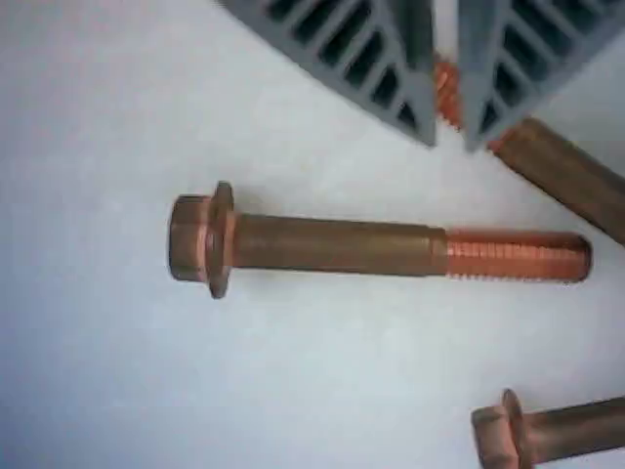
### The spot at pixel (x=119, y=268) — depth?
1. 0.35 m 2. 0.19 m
2.

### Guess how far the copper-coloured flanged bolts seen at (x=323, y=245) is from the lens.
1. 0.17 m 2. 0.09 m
1.

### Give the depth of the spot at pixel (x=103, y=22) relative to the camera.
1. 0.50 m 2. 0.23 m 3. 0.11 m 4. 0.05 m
2.

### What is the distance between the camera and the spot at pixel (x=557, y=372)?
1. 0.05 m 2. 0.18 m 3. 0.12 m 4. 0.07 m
2.

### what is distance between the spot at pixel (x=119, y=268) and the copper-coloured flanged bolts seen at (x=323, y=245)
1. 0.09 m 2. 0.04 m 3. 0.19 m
1.

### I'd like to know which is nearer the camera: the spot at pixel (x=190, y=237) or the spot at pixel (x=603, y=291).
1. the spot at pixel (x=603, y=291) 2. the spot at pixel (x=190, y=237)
2.

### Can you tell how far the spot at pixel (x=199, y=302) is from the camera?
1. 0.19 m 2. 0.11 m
1.

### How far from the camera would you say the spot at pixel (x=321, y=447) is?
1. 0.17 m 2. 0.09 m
1.

